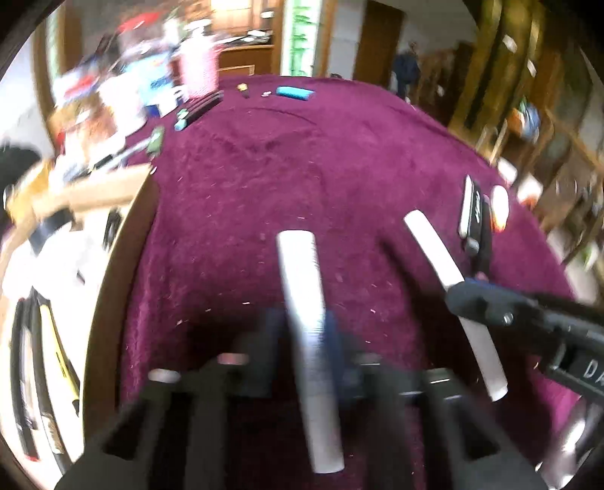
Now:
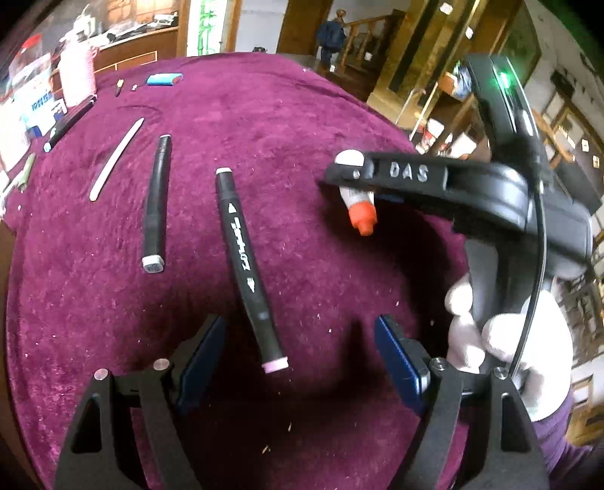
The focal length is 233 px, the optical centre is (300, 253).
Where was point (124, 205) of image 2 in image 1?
[325, 194]
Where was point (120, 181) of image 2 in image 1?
[308, 173]
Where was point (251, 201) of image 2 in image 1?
[432, 217]
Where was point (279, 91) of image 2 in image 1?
[407, 126]
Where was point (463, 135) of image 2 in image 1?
[530, 176]
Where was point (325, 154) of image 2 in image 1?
[463, 190]
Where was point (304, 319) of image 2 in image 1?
hidden
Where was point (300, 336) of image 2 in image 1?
hidden
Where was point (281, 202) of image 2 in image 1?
[450, 222]
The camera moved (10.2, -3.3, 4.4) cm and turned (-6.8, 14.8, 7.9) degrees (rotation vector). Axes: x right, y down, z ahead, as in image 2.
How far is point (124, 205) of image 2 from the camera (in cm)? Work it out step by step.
Same point in image 1: (325, 194)
Lens distortion: too large to triangulate
Depth by eye ≈ 14.2 cm
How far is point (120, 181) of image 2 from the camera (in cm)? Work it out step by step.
Same point in image 1: (308, 173)
Lens distortion: too large to triangulate
Depth by eye ≈ 15.3 cm
